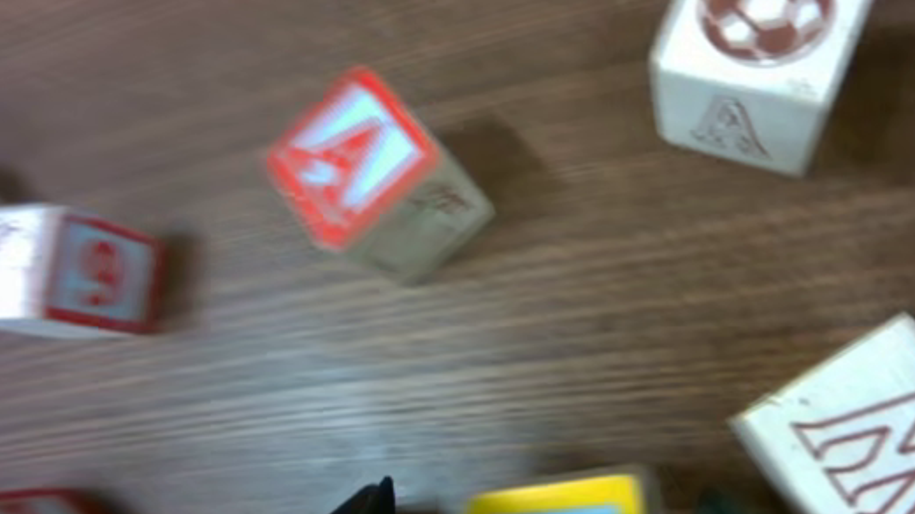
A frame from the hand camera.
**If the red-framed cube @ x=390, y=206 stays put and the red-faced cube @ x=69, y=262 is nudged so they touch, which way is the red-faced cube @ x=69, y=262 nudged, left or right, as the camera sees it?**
right

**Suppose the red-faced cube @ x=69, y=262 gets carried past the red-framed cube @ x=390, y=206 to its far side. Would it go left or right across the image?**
right

